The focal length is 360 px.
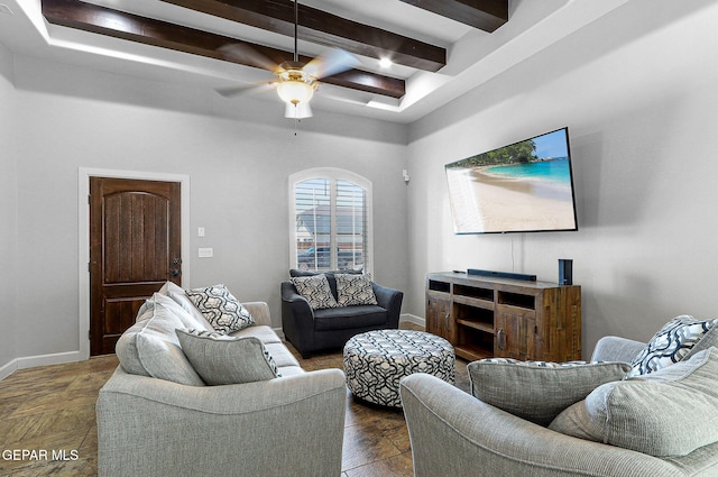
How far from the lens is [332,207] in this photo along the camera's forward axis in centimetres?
518

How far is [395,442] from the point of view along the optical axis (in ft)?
7.20

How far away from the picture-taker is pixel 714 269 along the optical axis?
2400 millimetres

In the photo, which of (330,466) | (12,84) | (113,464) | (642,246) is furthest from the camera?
(12,84)

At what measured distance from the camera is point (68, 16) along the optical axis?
3.06m

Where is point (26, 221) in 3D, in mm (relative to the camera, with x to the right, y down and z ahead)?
(-3393, -172, 3623)

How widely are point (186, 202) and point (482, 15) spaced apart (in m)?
3.72

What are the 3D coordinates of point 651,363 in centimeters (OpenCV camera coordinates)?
(122, 52, 148)

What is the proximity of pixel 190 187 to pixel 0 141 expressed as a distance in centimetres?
166

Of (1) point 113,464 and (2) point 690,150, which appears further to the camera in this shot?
(2) point 690,150

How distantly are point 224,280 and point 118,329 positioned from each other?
1237 millimetres

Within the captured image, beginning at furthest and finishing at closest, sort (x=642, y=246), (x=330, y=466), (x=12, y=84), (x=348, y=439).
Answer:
(x=12, y=84), (x=642, y=246), (x=348, y=439), (x=330, y=466)

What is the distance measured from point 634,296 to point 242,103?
4.67 m

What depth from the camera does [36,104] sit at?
366 centimetres

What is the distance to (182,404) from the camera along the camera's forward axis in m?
1.37

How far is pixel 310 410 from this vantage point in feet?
4.95

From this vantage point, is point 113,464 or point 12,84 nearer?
point 113,464

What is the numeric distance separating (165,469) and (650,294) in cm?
331

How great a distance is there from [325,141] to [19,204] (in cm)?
349

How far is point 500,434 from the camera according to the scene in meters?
1.02

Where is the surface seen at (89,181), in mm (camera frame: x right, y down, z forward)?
(-2945, -625, 3877)

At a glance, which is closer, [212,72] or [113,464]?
[113,464]

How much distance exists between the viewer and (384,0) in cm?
322
